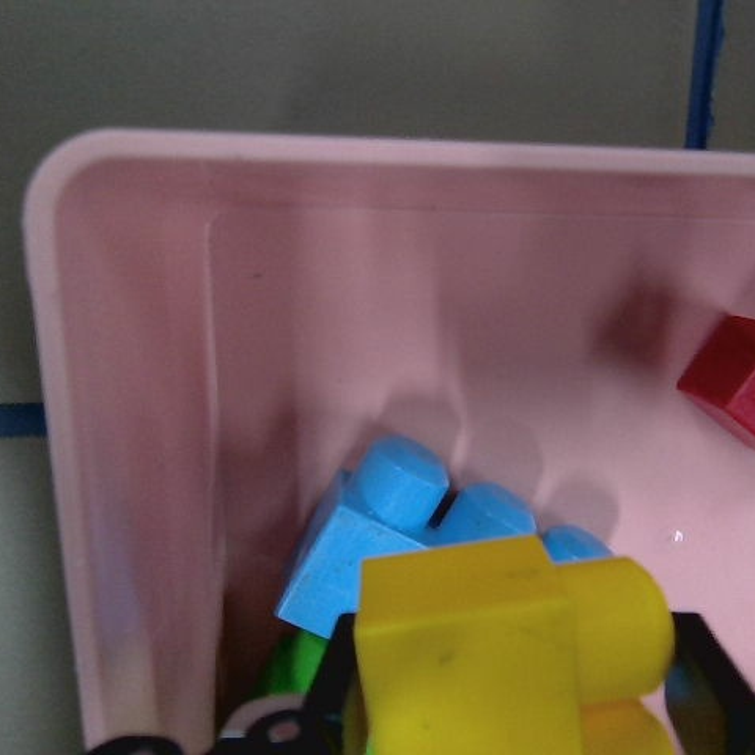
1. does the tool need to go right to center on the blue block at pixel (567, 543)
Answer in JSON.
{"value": true}
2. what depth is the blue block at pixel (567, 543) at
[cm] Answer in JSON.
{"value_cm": 22.8}
